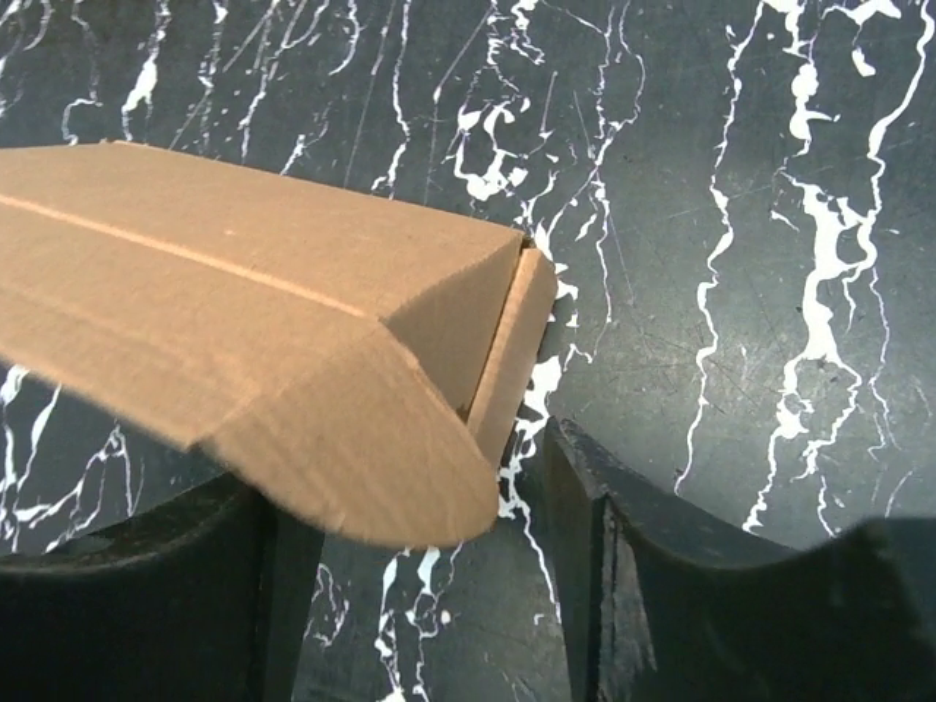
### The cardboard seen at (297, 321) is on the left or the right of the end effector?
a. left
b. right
a. left

